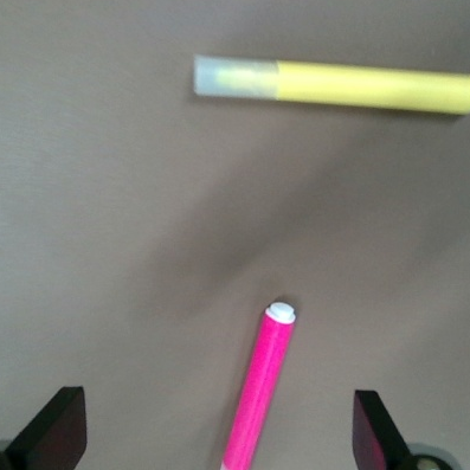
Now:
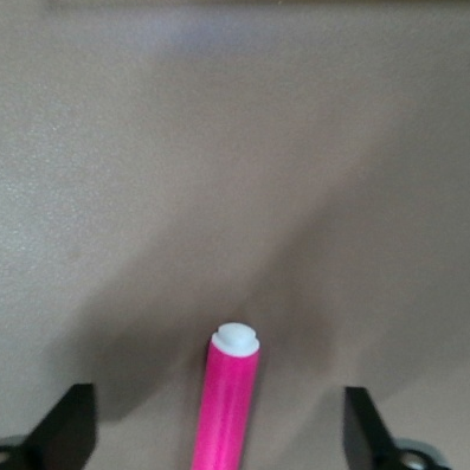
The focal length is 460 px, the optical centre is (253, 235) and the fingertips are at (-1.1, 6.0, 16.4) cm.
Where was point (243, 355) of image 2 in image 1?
[285, 323]
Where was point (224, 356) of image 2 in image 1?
[273, 323]
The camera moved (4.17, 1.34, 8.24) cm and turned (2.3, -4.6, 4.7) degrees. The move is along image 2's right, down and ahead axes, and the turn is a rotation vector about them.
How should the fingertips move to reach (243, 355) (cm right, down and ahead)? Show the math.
Match in image 1: (285, 323)
Lens distortion: small
Without the rotation = (285, 323) rotated by (-2.3, 4.6, -4.7) degrees = (331, 339)
Parallax in x = 331 - 243 = 88 px
Pixels from centre = 331 - 253 = 78 px
Depth = (focal length · move right - pixels from centre · move ahead) / parallax = (460 · 4.17 - 78 · 8.24) / 88 = (1918.2 - 642.72) / 88 = 1275.48 / 88 = 14.5 cm
Right of the camera = (x - centre x) · depth / focal length = (243 - 253) · 14.5 / 460 = -0.3 cm
Down from the camera = (y - centre y) · depth / focal length = (355 - 235) · 14.5 / 460 = 3.8 cm
Offset = (right, down, depth) - fingertips = (-0.3, 3.8, 14.5) - (-1.1, 6.0, 16.4) = (0.8, -2.2, -1.9) cm
Between the fingers? no
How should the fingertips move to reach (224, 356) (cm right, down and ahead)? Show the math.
Match in image 1: (273, 323)
Lens distortion: small
Without the rotation = (273, 323) rotated by (-2.3, 4.6, -4.7) degrees = (319, 340)
Parallax in x = 319 - 224 = 95 px
Pixels from centre = 319 - 253 = 66 px
Depth = (focal length · move right - pixels from centre · move ahead) / parallax = (460 · 4.17 - 66 · 8.24) / 95 = (1918.2 - 543.84) / 95 = 1374.36 / 95 = 14.5 cm
Right of the camera = (x - centre x) · depth / focal length = (224 - 253) · 14.5 / 460 = -0.9 cm
Down from the camera = (y - centre y) · depth / focal length = (356 - 235) · 14.5 / 460 = 3.8 cm
Offset = (right, down, depth) - fingertips = (-0.9, 3.8, 14.5) - (-1.1, 6.0, 16.4) = (0.2, -2.2, -1.9) cm
Between the fingers? no
